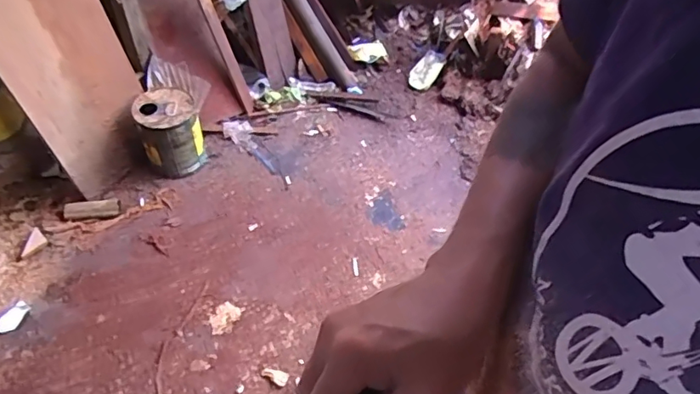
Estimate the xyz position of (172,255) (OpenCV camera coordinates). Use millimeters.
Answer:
(-466, 153, 1368)

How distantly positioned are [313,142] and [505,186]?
1.326m

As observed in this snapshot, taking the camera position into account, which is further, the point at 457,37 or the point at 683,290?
the point at 457,37

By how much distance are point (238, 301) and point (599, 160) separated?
114.8 cm

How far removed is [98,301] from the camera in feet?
4.271

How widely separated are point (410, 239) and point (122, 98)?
912 millimetres

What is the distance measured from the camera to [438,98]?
182.7 centimetres

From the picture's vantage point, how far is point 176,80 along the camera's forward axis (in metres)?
1.634

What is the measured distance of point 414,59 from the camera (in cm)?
200.2

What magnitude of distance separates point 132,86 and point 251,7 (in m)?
0.435

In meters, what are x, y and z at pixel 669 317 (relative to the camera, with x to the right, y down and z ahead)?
(0.144, 0.054, 0.235)

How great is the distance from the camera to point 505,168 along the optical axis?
35.9cm

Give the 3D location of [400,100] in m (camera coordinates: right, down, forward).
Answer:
(0.179, -0.341, 1.838)

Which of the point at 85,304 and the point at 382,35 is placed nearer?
the point at 85,304

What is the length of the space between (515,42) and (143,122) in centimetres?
118.5

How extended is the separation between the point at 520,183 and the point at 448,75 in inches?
62.36

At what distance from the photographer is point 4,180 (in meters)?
1.460

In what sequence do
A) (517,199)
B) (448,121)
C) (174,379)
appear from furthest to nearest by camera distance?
(448,121)
(174,379)
(517,199)

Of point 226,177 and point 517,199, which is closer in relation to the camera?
point 517,199

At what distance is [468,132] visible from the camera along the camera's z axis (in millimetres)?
1744

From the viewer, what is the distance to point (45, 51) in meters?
1.262

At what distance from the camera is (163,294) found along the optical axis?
131.4cm

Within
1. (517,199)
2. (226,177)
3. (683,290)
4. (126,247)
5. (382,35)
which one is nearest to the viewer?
(683,290)
